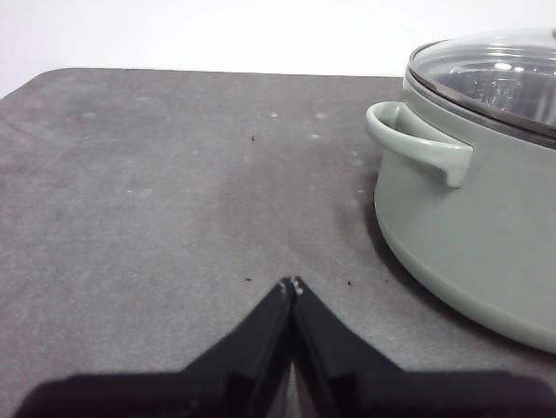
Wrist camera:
what depth is the spot at <281, 208> at
(A) 44.1 in
(B) 14.9 in
(C) 25.7 in
(D) 8.7 in

B

How far does the camera sit from the spot at <211, 308>?
(A) 5.1 in
(B) 10.9 in

B

Please compute the straight-line distance between the spot at <535, 197> and the spot at <405, 249>.
(A) 3.8 in
(B) 7.0 in

A

